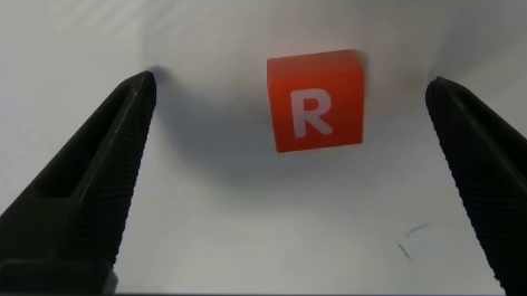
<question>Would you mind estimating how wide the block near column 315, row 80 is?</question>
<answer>approximately 2.9 centimetres</answer>
